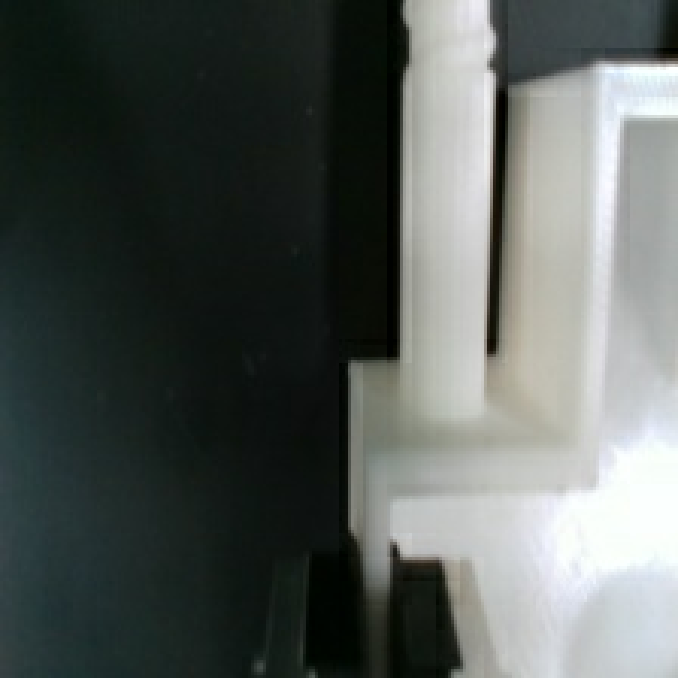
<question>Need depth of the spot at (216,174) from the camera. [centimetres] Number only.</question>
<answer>8.7</answer>
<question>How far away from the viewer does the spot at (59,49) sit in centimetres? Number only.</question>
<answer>8.0</answer>
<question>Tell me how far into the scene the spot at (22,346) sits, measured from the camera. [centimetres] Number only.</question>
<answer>8.6</answer>
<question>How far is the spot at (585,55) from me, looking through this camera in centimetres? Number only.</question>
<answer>9.2</answer>
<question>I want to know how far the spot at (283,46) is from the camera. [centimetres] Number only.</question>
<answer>8.6</answer>
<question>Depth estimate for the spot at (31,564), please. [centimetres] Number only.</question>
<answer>9.2</answer>
